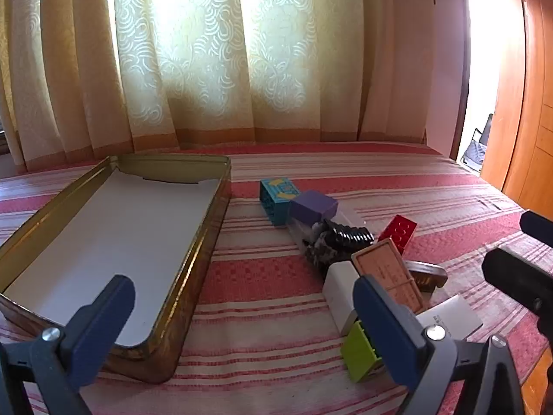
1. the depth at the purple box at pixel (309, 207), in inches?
Somewhere near 10 in.
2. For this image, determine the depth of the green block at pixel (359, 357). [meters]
Maybe 0.14 m.
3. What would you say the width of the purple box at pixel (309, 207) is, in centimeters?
Around 5 cm, I'd say.
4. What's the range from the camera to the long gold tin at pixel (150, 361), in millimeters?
Around 125 mm.
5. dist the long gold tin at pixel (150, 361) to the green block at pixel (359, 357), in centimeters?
Looks like 13 cm.
